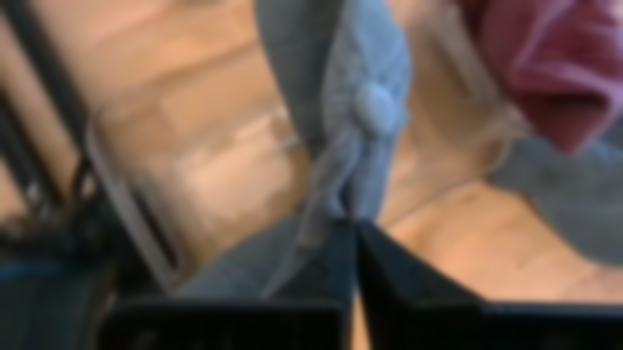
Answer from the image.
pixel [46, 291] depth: 134 mm
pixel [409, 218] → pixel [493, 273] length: 113 mm
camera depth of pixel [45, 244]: 151 mm
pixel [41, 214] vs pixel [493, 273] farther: Pixel [493, 273]
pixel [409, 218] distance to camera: 327 mm
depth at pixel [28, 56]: 266 mm
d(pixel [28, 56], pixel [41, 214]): 135 mm
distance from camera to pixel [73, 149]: 271 mm
